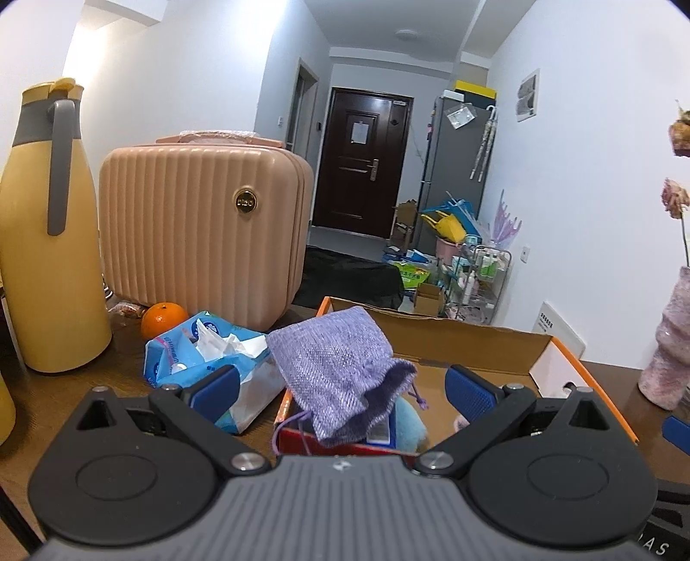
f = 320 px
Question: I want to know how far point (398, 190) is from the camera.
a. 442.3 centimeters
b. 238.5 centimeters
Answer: a. 442.3 centimeters

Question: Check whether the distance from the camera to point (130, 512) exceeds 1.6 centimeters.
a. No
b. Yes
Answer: b. Yes

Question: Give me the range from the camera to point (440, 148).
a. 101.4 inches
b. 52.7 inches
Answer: a. 101.4 inches

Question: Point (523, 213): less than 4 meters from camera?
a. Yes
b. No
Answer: a. Yes

